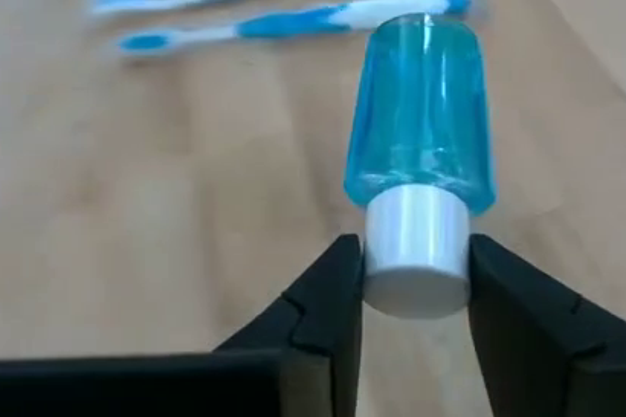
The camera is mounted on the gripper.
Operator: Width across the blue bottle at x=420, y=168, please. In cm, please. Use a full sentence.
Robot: The blue bottle at x=420, y=168 has a width of 3.4 centimeters.
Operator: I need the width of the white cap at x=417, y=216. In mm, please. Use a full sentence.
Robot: A grasp on the white cap at x=417, y=216 requires a jaw opening of about 20 millimeters.
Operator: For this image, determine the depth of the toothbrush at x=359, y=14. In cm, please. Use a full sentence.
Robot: From the lens, the toothbrush at x=359, y=14 is about 24.9 centimeters away.
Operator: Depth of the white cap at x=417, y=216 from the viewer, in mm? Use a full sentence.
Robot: The white cap at x=417, y=216 appears at a camera distance of 97 millimeters.
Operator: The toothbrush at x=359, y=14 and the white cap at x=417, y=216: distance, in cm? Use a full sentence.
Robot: Going straight from the toothbrush at x=359, y=14 to the white cap at x=417, y=216 covers 17.5 centimeters.
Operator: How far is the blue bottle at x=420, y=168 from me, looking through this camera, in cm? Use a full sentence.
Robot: The z-distance from the camera to the blue bottle at x=420, y=168 is 10.5 centimeters.
